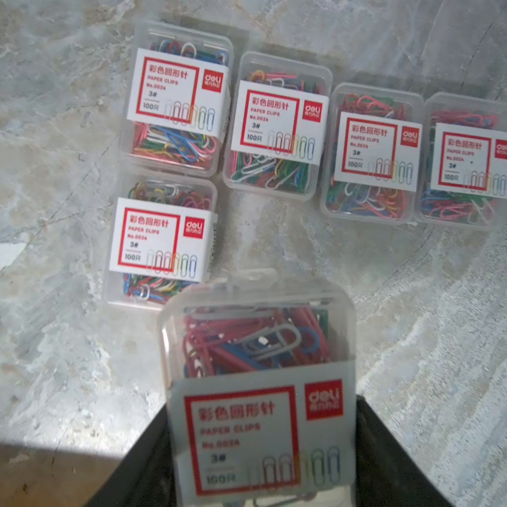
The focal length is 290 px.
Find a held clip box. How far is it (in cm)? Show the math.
Pixel: (261, 394)
Endpoints: (166, 388), (355, 388)
Size in the image = 355 - 166 = 189 px
True size: about 4.9 cm
Depth = focal length * true size / size in the image = 290 * 4.9 / 189 = 7.5 cm
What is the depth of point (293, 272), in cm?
18.0
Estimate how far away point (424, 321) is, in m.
0.186
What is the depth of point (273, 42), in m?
0.178
